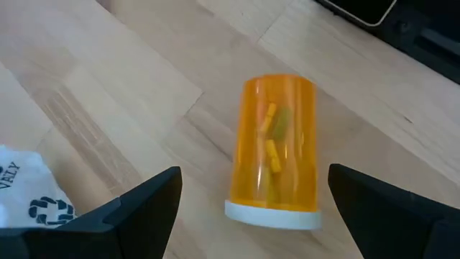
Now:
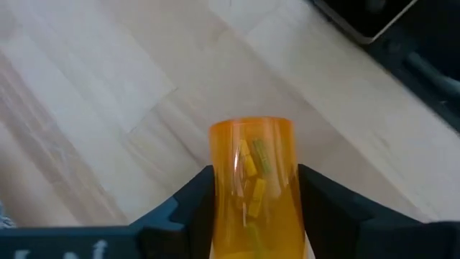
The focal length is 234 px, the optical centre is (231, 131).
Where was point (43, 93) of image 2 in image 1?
[96, 114]
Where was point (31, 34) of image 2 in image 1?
[84, 67]
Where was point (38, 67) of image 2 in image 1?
[91, 93]
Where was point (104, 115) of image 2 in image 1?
[145, 125]
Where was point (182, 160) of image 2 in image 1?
[215, 157]
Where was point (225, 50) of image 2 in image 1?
[242, 54]
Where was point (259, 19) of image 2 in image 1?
[270, 23]
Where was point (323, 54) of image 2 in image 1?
[334, 44]
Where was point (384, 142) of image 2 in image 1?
[407, 119]
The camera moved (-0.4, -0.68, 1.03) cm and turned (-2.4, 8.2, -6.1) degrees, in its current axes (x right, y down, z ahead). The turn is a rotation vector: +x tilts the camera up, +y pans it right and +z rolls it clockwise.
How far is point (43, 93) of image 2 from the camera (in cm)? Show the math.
Match in image 1: (96, 114)
Lens distortion: small
With the camera's turn undone = (96, 114) rotated by (2.4, -8.2, 6.1) degrees = (50, 84)
Shift in y = 84 − 93 = -9 px, too small to triangulate
Depth ≈ 11.4 cm
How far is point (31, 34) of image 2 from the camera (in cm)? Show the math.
Match in image 1: (84, 67)
Lens distortion: small
With the camera's turn undone = (84, 67) rotated by (2.4, -8.2, 6.1) degrees = (39, 29)
Shift in x = 39 − 31 = 8 px, too small to triangulate
Depth ≈ 11.7 cm
